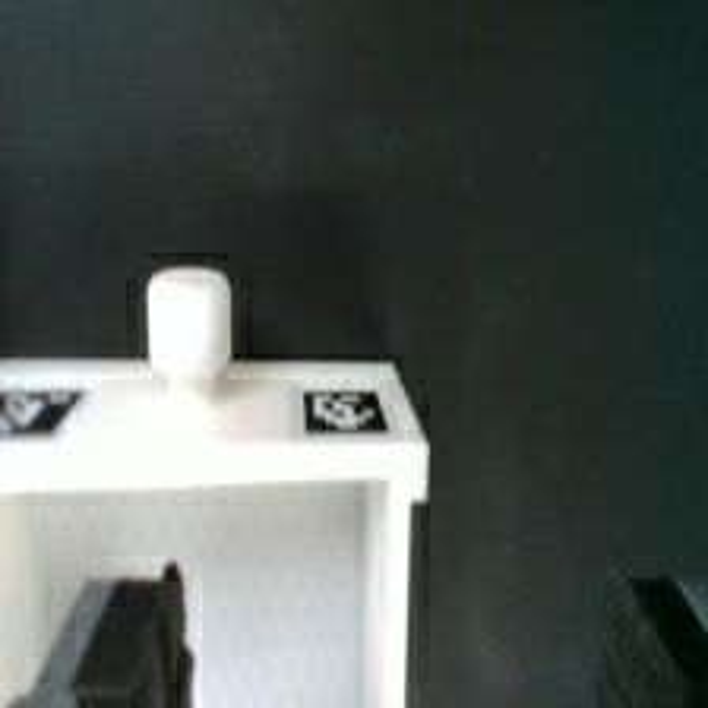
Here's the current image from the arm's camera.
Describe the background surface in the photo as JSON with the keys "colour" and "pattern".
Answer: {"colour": "black", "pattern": "plain"}
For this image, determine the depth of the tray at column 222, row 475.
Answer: 11.0 centimetres
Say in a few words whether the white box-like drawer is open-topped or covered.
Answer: Open-topped
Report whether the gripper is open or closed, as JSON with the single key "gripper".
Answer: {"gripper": "open"}
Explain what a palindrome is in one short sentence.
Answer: A palindrome is a word or phrase that reads the same forwards and backwards.
